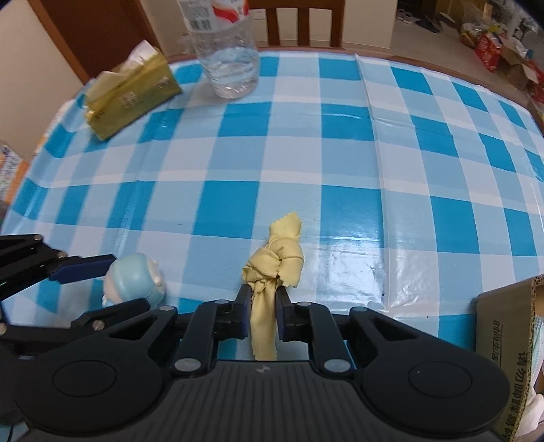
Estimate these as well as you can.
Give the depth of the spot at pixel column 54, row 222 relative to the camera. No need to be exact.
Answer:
26 cm.
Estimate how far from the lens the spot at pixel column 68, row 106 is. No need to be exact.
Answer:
32 cm.
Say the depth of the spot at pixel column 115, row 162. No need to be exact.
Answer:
28 cm.
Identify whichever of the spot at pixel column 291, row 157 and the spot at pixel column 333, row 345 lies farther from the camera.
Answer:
The spot at pixel column 291, row 157.
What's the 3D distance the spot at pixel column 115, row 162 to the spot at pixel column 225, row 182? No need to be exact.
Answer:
16 cm.
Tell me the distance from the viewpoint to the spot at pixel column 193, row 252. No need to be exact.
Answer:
22 cm.
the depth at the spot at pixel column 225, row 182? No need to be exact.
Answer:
24 cm.
